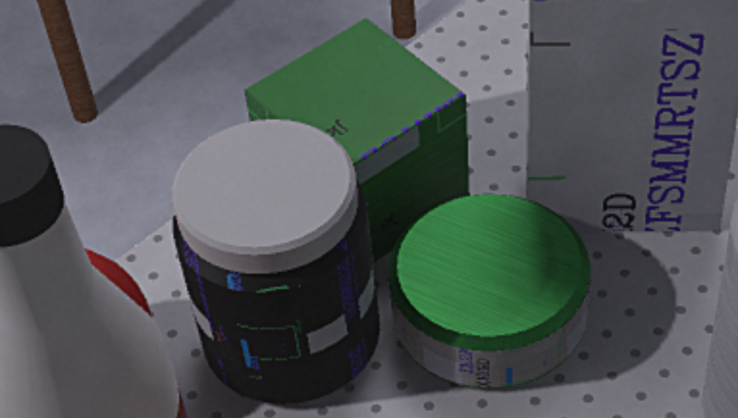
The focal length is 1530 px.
checking depth order, the box located at (638, 31) or the spot at pixel (480, 168) nearer the camera?
[a] the box located at (638, 31) [b] the spot at pixel (480, 168)
a
Along the viewing direction, how far away is the can located at (490, 289)?
[a] 89.9 centimeters [b] 62.9 centimeters [c] 44.0 centimeters [d] 30.7 centimeters
b
closest to cam between the spot at pixel (546, 401) and the spot at pixel (492, 101)?
[a] the spot at pixel (546, 401) [b] the spot at pixel (492, 101)
a
Work out how far the spot at pixel (702, 137) is from the camera's viewpoint.
[a] 96.2 centimeters [b] 64.2 centimeters
b
What distance separates the spot at pixel (540, 85) from the camera?
[a] 62.5 centimeters [b] 131.3 centimeters
a
